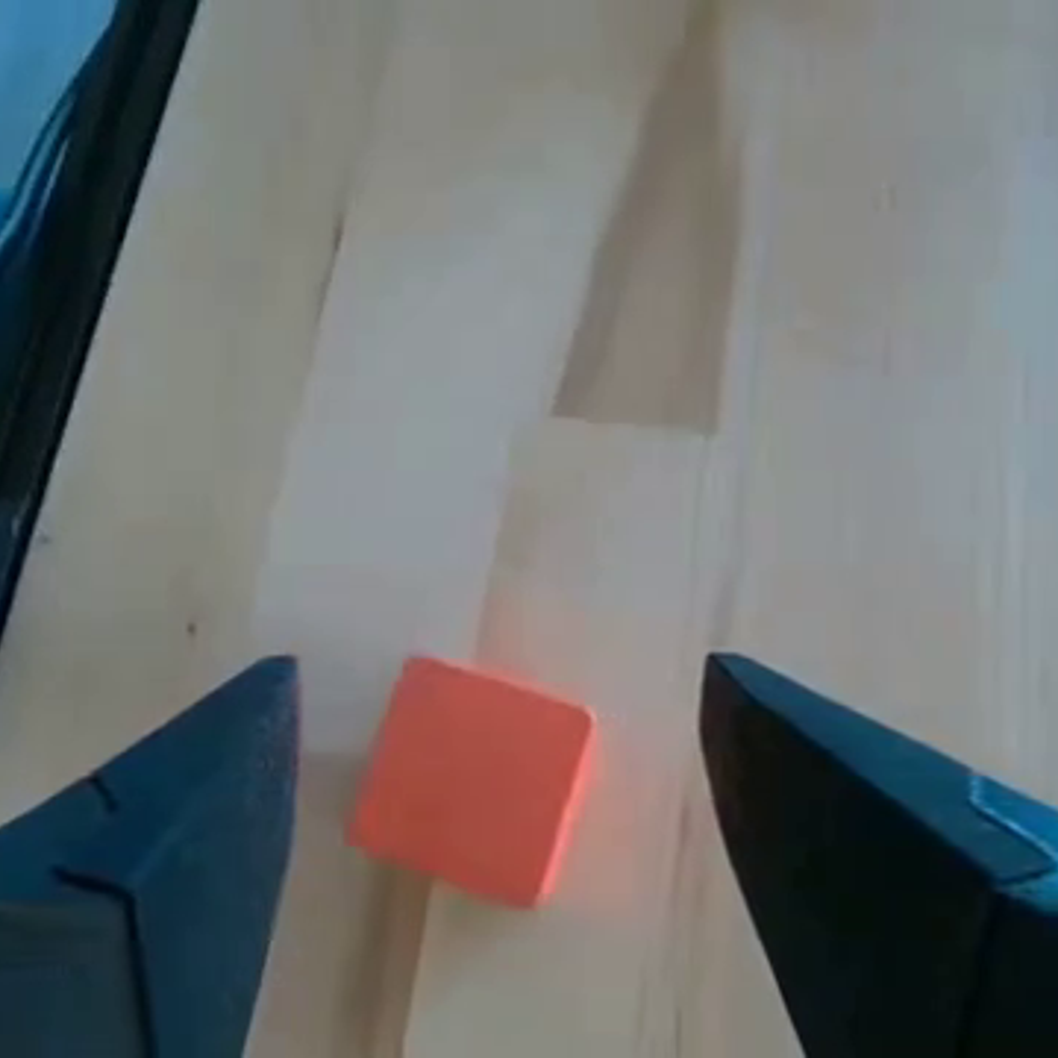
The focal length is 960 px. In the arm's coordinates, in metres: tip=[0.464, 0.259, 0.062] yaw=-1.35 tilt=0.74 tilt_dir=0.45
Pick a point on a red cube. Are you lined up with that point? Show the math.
Red cube: at (477, 777)
Going straight down, the gripper lands at: (536, 730)
Offset right in the picture ≈ -0.009 m
Offset up in the picture ≈ -0.006 m
Picture right, in the arm's axes = (cos(yaw), sin(yaw)) = (cos(-1.35), sin(-1.35)) = (0.219, -0.976)
Picture up, in the arm's axes = (-sin(yaw), cos(yaw)) = (0.976, 0.219)
Move = offset right * picture right + offset up * picture up = -0.009 * (0.219, -0.976) + (-0.006) * (0.976, 0.219) = (-0.008, 0.007) m
New position = tip + move = (0.464, 0.259) + (-0.008, 0.007) = (0.456, 0.266) m
Length of the move = sqrt((-0.008)^2 + 0.007^2) = 0.011 m
Lined up (within 0.02 m)? 0.011 < 0.02, so yes
